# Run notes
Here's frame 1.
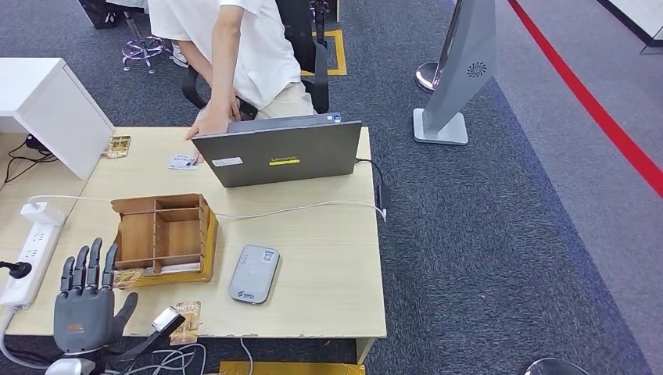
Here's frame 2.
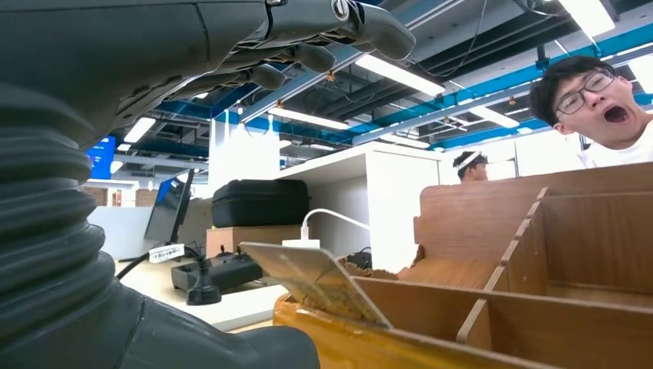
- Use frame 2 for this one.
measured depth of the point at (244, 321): 0.331m.
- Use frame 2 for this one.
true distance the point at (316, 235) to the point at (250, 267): 0.271m.
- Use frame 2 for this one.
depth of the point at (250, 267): 0.553m.
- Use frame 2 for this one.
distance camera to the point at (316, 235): 0.804m.
